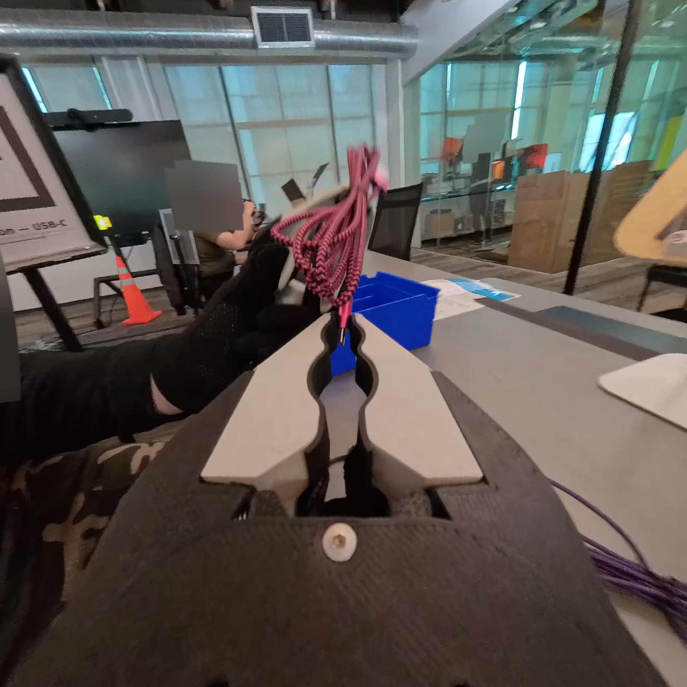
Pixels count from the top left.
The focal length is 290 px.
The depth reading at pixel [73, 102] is 3.5 metres.
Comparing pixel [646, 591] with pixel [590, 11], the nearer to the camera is pixel [646, 591].
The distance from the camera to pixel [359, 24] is 3.6 metres.
